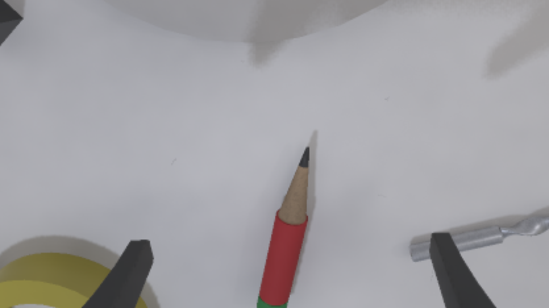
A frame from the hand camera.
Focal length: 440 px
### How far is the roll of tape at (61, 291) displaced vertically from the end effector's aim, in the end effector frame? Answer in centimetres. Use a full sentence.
The TCP, moving up or down in the tool frame to center on the roll of tape, needs to go 8.3 cm down.

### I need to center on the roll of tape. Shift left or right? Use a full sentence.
To center on the roll of tape, the arm must translate left.

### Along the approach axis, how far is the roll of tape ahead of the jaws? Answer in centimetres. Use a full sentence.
The forward offset of the roll of tape from the gripper's fingertips along the gripper's axis is 5.5 cm.

